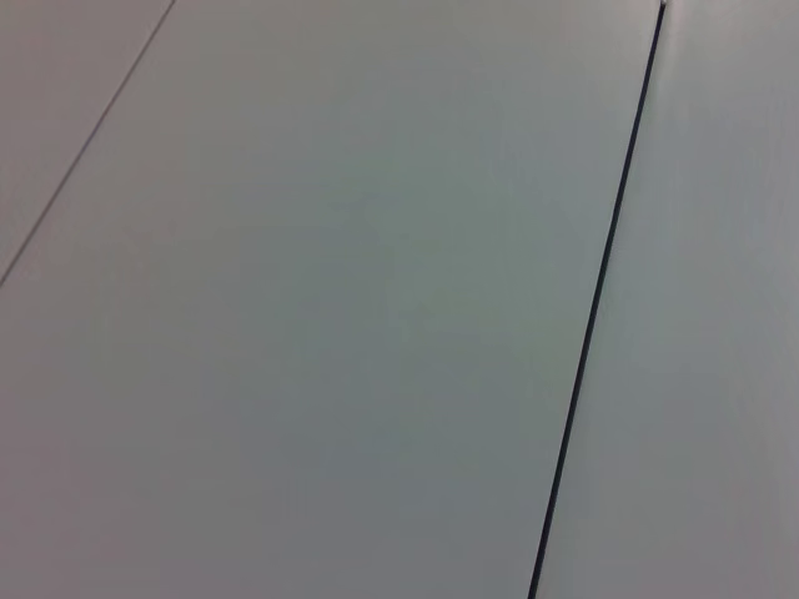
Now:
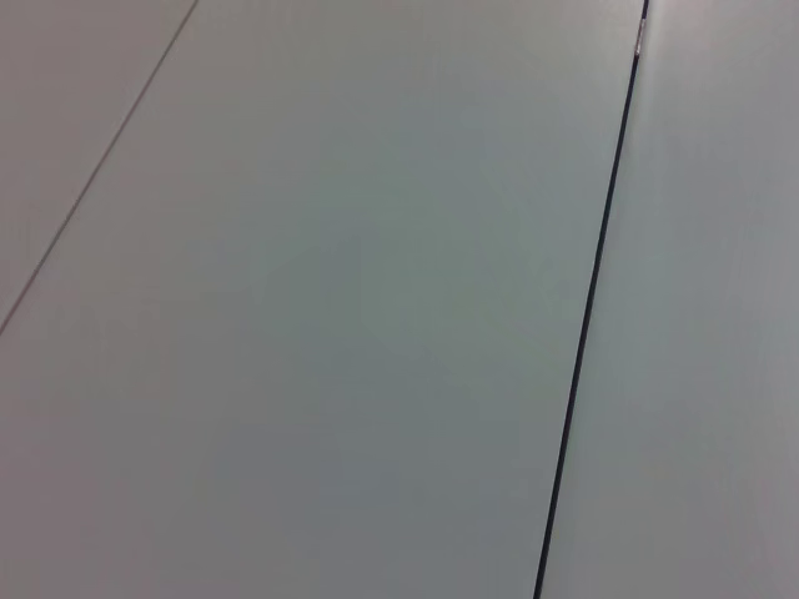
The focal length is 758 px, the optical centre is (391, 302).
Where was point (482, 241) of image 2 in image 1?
[495, 194]
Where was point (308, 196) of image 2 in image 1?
[317, 145]
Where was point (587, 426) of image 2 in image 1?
[597, 383]
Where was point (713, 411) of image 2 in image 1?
[727, 370]
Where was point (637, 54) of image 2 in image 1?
[661, 2]
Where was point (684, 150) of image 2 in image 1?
[708, 103]
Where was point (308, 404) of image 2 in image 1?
[313, 356]
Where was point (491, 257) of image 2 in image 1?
[503, 210]
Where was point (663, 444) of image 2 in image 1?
[675, 403]
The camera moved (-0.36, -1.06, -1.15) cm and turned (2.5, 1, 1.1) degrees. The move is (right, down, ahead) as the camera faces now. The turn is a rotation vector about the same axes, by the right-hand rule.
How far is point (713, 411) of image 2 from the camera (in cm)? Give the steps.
Same point in image 1: (727, 370)
Lens distortion: small
With the camera's turn undone = (727, 370) rotated by (-2.5, -1, -1.1) degrees = (714, 397)
Shift in y = 397 - 411 = -14 px
Pixels from centre = 397 - 302 = 95 px
Depth = (focal length * move down - pixels from centre * move ahead) / shift = (758 * (-1.06) - 95 * (-1.15)) / (-14) = (-803.48 - (-109.25)) / (-14) = -694.23 / (-14) = 49.6 cm
